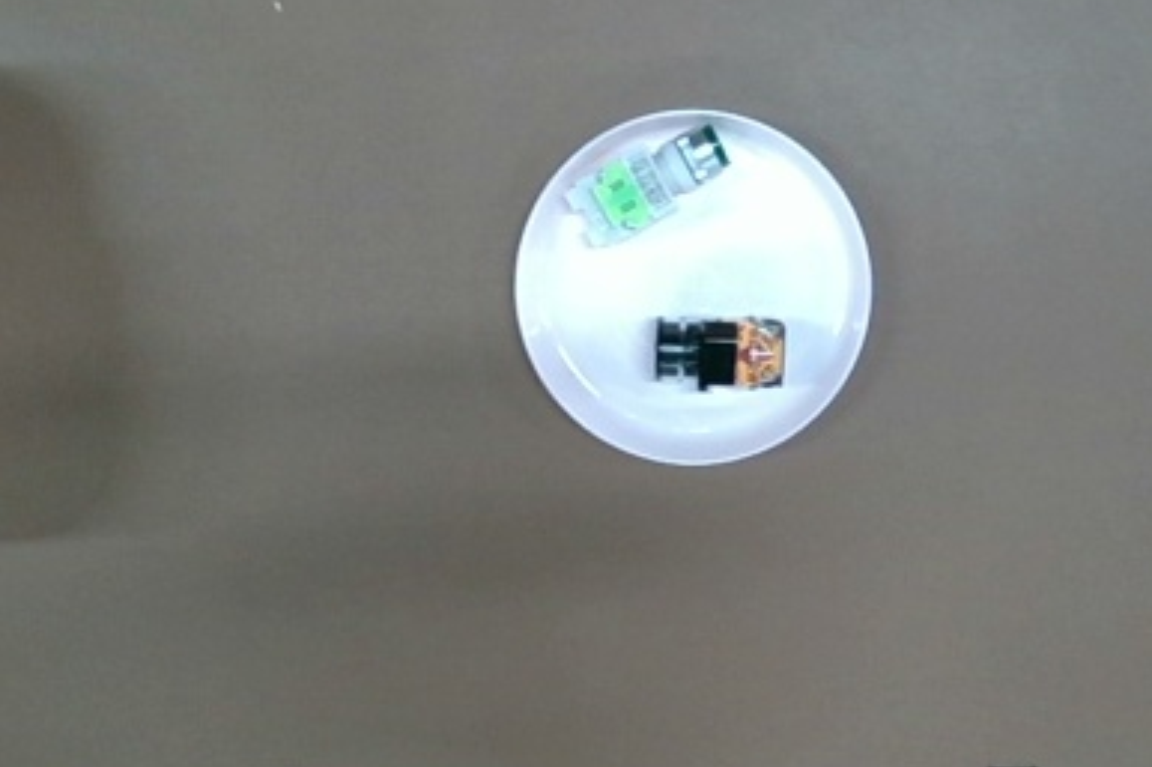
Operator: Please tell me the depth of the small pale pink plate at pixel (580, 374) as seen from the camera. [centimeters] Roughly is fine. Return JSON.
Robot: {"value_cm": 62}
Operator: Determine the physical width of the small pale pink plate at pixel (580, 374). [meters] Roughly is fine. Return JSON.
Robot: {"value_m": 0.19}
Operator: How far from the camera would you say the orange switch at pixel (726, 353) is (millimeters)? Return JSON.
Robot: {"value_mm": 595}
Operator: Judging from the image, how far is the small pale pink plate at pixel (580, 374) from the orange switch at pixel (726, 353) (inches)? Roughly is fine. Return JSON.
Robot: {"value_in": 3}
